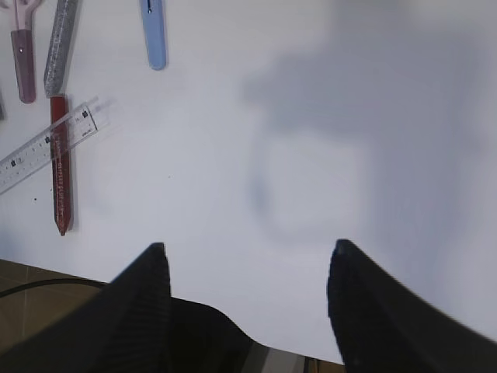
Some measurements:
Is the red glue seen at (x=60, y=162) positioned less than 590 mm from the arm's fingertips? Return a boolean. True
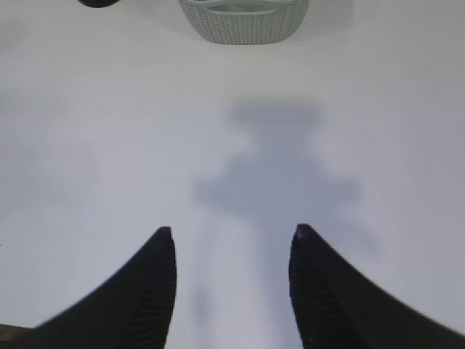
Is the basket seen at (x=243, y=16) positioned less than 200 mm from the arm's fingertips? Return a boolean. False
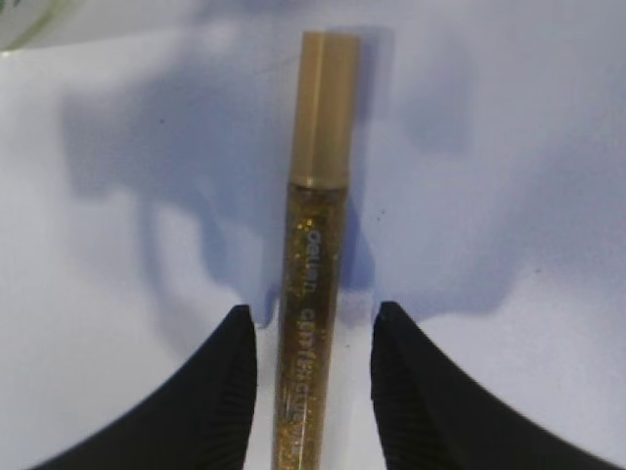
Is the glue seen at (x=315, y=246) positioned less than 33 mm from the arm's fingertips? Return a boolean. True
